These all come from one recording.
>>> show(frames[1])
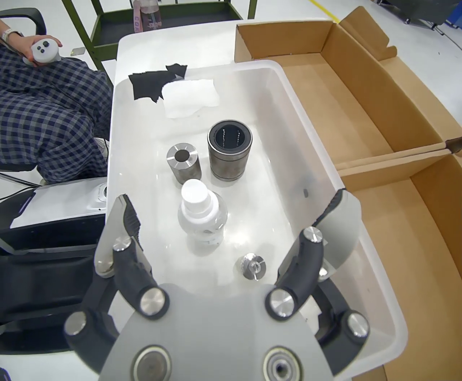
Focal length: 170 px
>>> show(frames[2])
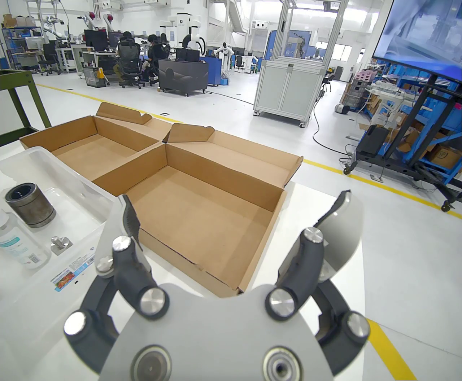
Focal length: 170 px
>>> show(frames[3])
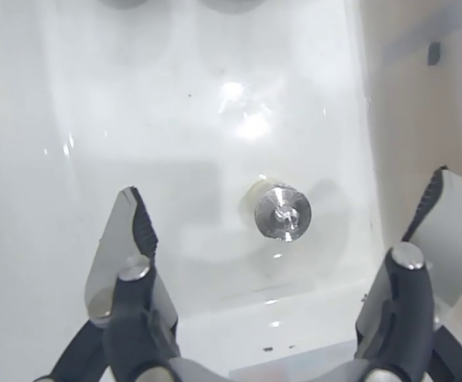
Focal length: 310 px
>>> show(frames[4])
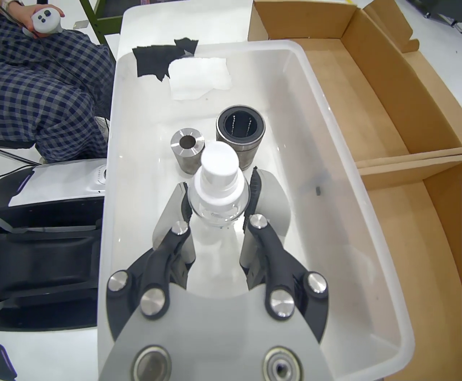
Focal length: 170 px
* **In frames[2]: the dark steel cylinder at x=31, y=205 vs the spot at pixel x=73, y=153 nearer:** The dark steel cylinder at x=31, y=205.
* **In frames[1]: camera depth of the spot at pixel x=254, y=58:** 360 millimetres.
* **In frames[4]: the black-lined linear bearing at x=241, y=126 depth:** 198 millimetres.
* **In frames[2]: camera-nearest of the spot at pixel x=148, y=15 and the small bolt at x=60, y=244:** The small bolt at x=60, y=244.
